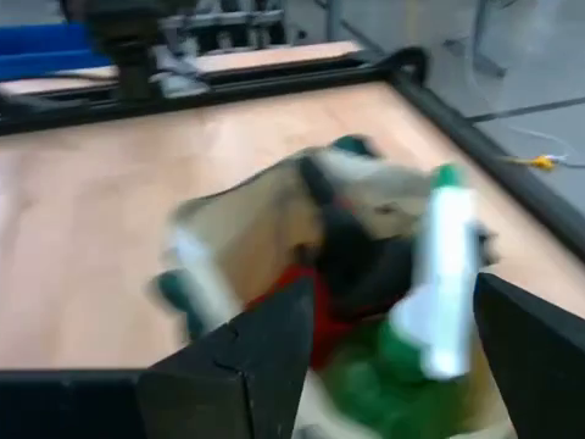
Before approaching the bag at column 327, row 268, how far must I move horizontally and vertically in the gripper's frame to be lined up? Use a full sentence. The in-plane displacement from the gripper axis to the bag at column 327, row 268 amounts to 1.0 inches to the left and 2.0 inches down.
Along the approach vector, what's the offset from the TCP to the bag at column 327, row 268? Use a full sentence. Ignoring sideways offset, the bag at column 327, row 268 is ahead of the fingertips along the gripper's pointing direction by 4.3 inches.
